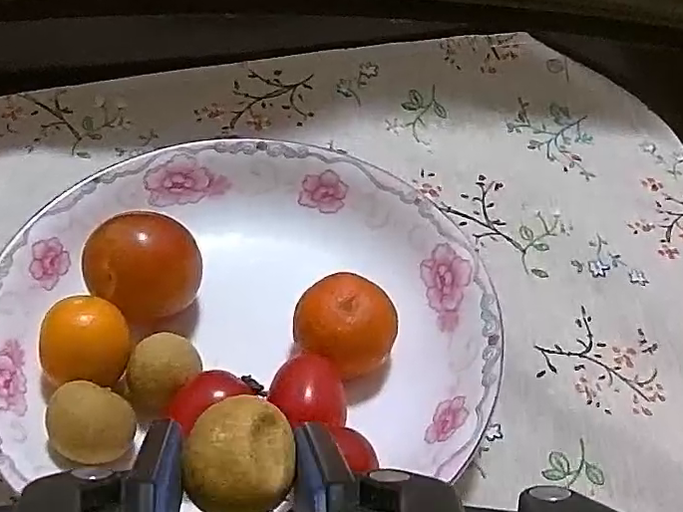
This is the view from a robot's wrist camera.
> Is the horizontal gap from the brown kiwi-like fruit at (239, 458) to the left edge bigger than half the image width?
No
> If the brown kiwi-like fruit at (239, 458) and the orange mandarin at (344, 326) are sorted by x with reverse=True, which ends up last, the brown kiwi-like fruit at (239, 458) or the orange mandarin at (344, 326)?
The brown kiwi-like fruit
> If the gripper ignored the item closer to the image's top edge, which of the brown kiwi-like fruit at (239, 458) or the orange mandarin at (344, 326) would it pick?
The brown kiwi-like fruit
> Suppose the image is mirrored top-to-bottom; is the brown kiwi-like fruit at (239, 458) then positioned lower in it than the orange mandarin at (344, 326)?
No
> Suppose a detector swapped the horizontal pixel positions of the large red-orange tomato at (143, 266) and the orange mandarin at (344, 326), with x growing rightward. Would the x-value it gives the orange mandarin at (344, 326) be too large or too small?
Too small
> Would a person facing the camera need to reach to their right to get the large red-orange tomato at (143, 266)?
Yes
